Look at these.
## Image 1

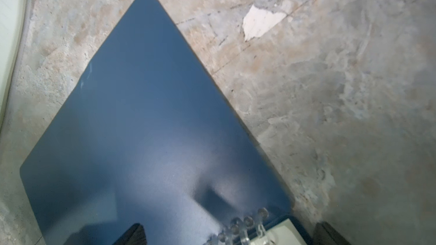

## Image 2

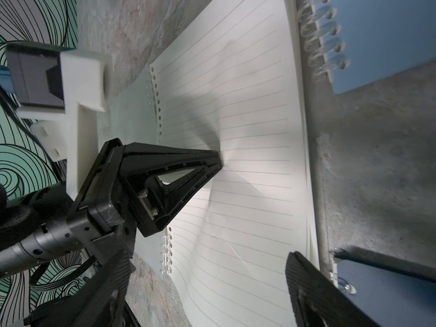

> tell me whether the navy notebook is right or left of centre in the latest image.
right
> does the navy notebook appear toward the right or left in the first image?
left
